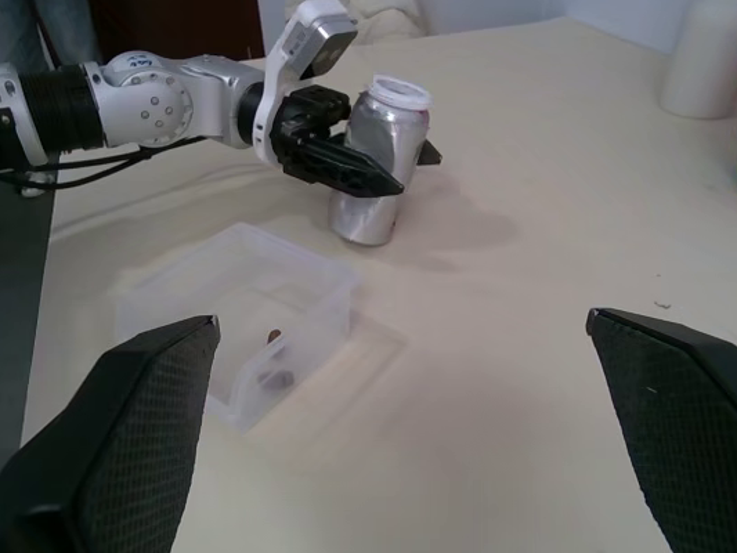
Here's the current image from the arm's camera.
Prompt: What is the distance between the box at 242,315 and the surface at 94,266, measured point to point?
Response: approx. 133 mm

Prompt: Could you estimate how far the surface at 123,64 is from the camera?
Response: approx. 368 mm

Prompt: Which is nearer to the camera, would you say: the surface at 317,112 or the surface at 509,219?
Response: the surface at 317,112

